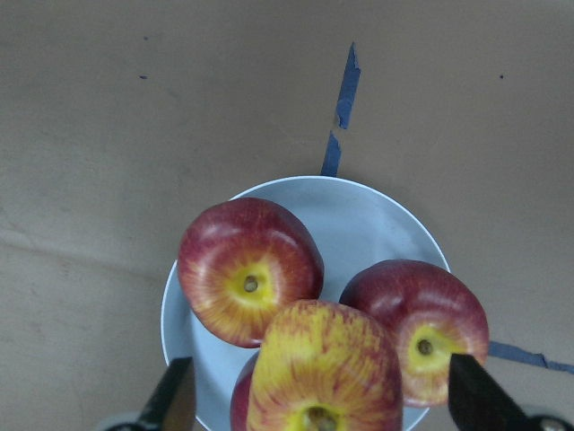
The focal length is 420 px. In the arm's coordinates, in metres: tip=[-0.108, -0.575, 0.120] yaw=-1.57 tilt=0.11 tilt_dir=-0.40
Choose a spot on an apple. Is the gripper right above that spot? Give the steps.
Apple: pixel (249, 259)
Spot straight below the gripper: (319, 366)
Error right in the image ~ -0.028 m
Error up in the image ~ 0.038 m
Image right, in the arm's axes = (cos(yaw), sin(yaw)) = (cos(-1.57), sin(-1.57)) = (0.001, -1.000)
Image up, in the arm's axes = (-sin(yaw), cos(yaw)) = (1.000, 0.001)
Move = error right * image right + error up * image up = -0.028 * (0.001, -1.000) + 0.038 * (1.000, 0.001) = (0.038, 0.028) m
New position = tip + move = (-0.108, -0.575) + (0.038, 0.028) = (-0.070, -0.547) m
Length of the move = sqrt(0.038**2 + 0.028**2) = 0.047 m
Lined up (within 0.02 m)? 0.047 >= 0.02, so no
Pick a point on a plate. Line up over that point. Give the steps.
Plate: pixel (360, 228)
Spot straight below the gripper: (319, 366)
Error right in the image ~ 0.038 m
Error up in the image ~ 0.050 m
Image right, in the arm's axes = (cos(yaw), sin(yaw)) = (cos(-1.57), sin(-1.57)) = (0.001, -1.000)
Image up, in the arm's axes = (-sin(yaw), cos(yaw)) = (1.000, 0.001)
Move = error right * image right + error up * image up = 0.038 * (0.001, -1.000) + 0.050 * (1.000, 0.001) = (0.050, -0.038) m
New position = tip + move = (-0.108, -0.575) + (0.050, -0.038) = (-0.058, -0.613) m
Length of the move = sqrt(0.050**2 + (-0.038)**2) = 0.063 m
Already lined up (within 0.02 m)? 0.063 >= 0.02, so no
